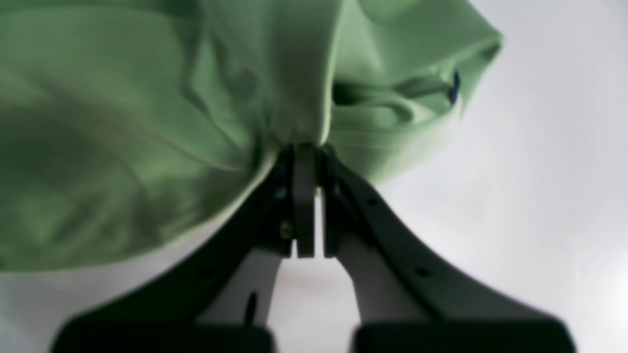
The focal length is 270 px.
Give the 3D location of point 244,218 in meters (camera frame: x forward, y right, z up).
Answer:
(0.078, -0.020, -0.012)

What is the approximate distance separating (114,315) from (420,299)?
56 mm

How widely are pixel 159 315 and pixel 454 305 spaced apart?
0.054 meters

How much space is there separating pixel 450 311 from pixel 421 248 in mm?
18

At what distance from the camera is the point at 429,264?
0.200ft

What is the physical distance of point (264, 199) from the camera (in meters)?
0.086

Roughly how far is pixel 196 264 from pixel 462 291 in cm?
5.7

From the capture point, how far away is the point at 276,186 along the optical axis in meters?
0.091

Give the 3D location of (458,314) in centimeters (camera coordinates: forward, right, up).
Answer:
(4.8, 2.6, -2.5)

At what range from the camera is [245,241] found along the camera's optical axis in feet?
0.225

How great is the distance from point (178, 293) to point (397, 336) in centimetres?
4.1

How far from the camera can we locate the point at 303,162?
0.099m

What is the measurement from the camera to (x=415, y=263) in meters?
0.061

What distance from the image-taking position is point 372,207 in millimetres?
81

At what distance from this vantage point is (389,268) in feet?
0.200

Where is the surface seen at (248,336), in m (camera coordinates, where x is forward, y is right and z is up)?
(0.040, -0.010, -0.024)

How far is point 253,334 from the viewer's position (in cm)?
4.0
